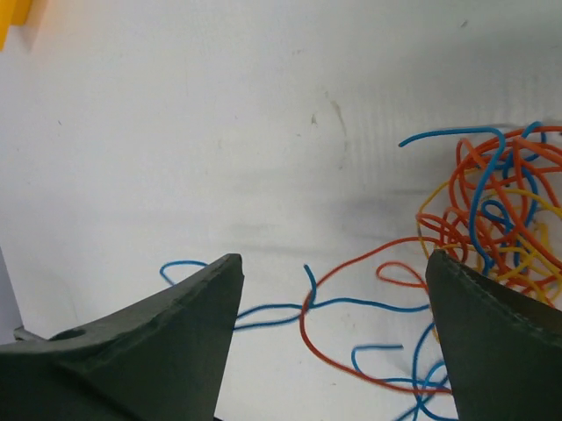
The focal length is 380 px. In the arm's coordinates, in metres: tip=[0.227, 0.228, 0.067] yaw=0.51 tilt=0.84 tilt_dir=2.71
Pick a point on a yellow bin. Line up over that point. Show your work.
Yellow bin: at (2, 17)
Spot straight below the gripper: (386, 224)
Offset right in the picture ≈ -0.346 m
Offset up in the picture ≈ 0.135 m
Picture right, in the arm's axes = (cos(yaw), sin(yaw)) = (cos(0.51), sin(0.51)) = (0.873, 0.488)
Picture up, in the arm's axes = (-sin(yaw), cos(yaw)) = (-0.488, 0.873)
Move = offset right * picture right + offset up * picture up = -0.346 * (0.873, 0.488) + 0.135 * (-0.488, 0.873) = (-0.368, -0.051) m
New position = tip + move = (0.227, 0.228) + (-0.368, -0.051) = (-0.141, 0.177) m
Distance to move = sqrt((-0.368)^2 + (-0.051)^2) = 0.372 m
Lined up to begin with (within 0.02 m)? 0.372 >= 0.02, so no
